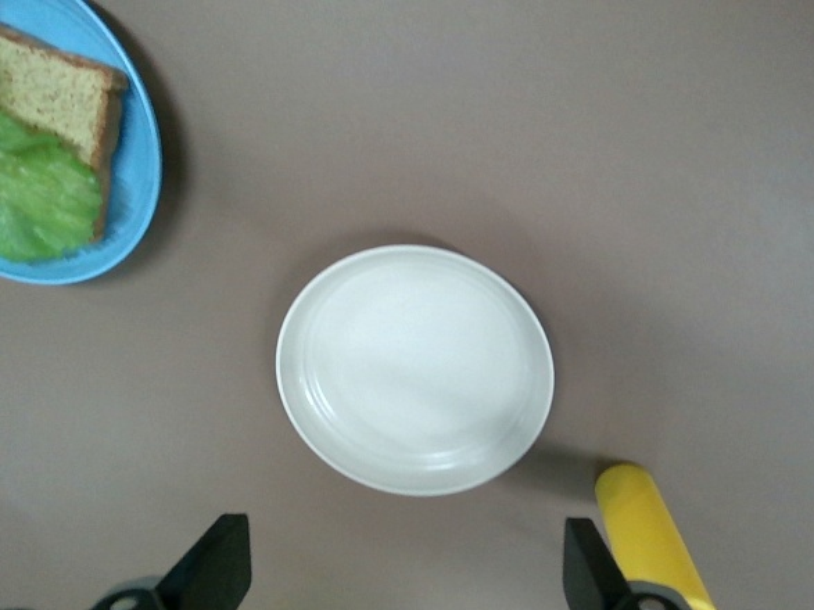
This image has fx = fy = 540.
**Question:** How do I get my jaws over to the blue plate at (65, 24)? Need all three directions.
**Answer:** Left: 0.218 metres, then up: 0.228 metres, then forward: 0.188 metres

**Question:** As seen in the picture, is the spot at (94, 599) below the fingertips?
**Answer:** Yes

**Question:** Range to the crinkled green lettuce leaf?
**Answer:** 0.342 metres

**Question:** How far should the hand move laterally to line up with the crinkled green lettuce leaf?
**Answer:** Left: 0.242 metres

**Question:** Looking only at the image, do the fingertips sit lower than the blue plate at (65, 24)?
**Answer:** Yes

